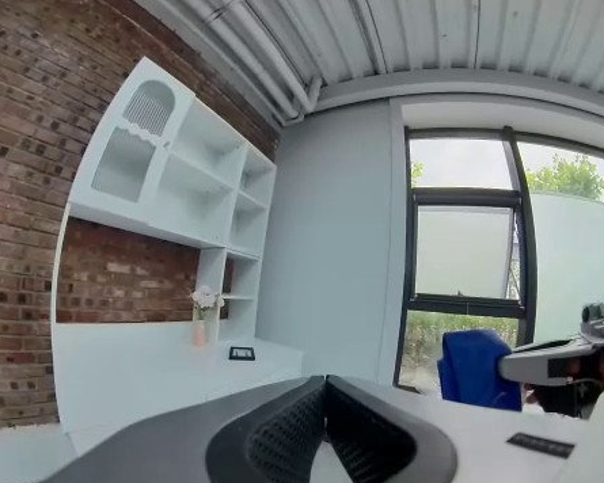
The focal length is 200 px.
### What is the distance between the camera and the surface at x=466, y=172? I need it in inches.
51.8 in.

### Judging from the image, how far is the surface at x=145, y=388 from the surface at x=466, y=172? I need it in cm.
217.1 cm.

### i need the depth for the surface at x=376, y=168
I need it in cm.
136.3 cm.

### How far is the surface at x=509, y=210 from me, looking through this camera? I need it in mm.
1114 mm.

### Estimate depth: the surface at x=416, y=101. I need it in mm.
1335 mm.

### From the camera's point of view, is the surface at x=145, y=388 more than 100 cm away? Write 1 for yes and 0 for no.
0

